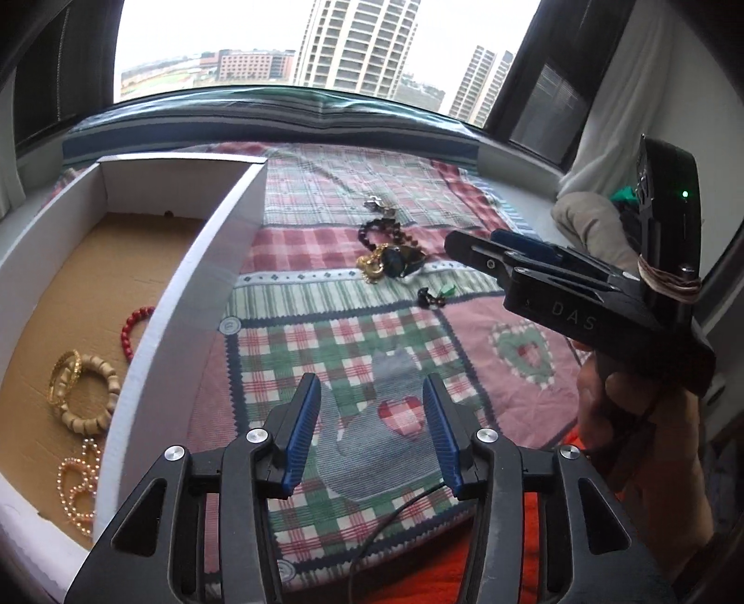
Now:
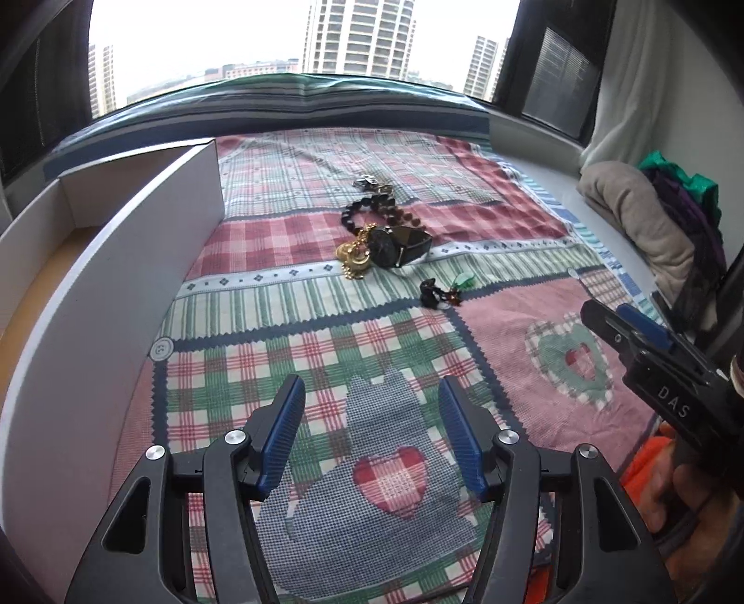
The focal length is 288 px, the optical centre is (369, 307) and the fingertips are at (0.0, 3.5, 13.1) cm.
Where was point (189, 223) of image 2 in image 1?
[243, 228]
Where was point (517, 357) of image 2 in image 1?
[482, 346]
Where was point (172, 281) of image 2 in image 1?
[234, 273]
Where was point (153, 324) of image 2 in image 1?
[216, 307]
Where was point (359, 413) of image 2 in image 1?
[380, 373]
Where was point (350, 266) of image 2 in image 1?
[368, 274]
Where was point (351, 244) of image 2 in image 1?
[369, 258]
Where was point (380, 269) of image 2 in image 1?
[389, 277]
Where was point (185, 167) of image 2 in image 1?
[252, 185]
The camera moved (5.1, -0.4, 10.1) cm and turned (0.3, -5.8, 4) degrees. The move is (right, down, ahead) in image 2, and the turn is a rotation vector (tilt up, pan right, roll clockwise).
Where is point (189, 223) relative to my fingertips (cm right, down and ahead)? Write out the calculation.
Same point in image 1: (243, 228)
Lens distortion: too large to triangulate
Depth by eye ≈ 22.5 cm
Right of the camera ≈ -17.0 cm
Down from the camera ≈ -8.0 cm
Offset = (right, down, depth) - fingertips = (-17.0, -8.0, 22.5) - (0.0, 3.5, 13.1) = (-17.0, -11.5, 9.4) cm
If I closed now, would that point be between the fingertips? no
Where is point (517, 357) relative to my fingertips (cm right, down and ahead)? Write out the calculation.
Same point in image 1: (482, 346)
Lens distortion: too large to triangulate
Depth by eye ≈ 22.5 cm
Right of the camera ≈ 12.9 cm
Down from the camera ≈ 4.3 cm
Offset = (right, down, depth) - fingertips = (12.9, 4.3, 22.5) - (0.0, 3.5, 13.1) = (12.9, 0.8, 9.4) cm
If I closed now, would that point be between the fingertips? no
